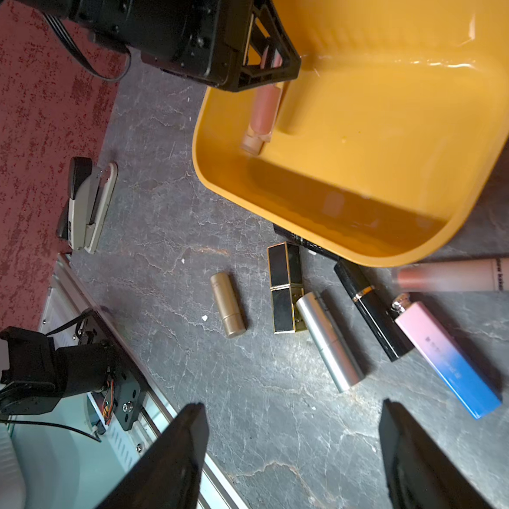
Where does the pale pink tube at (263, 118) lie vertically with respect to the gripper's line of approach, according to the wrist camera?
7.2 cm up

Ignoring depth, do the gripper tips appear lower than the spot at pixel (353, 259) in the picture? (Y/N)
Y

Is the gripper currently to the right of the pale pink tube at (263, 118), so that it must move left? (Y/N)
Y

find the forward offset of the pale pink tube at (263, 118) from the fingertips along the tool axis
23.5 cm

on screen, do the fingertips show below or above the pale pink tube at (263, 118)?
below

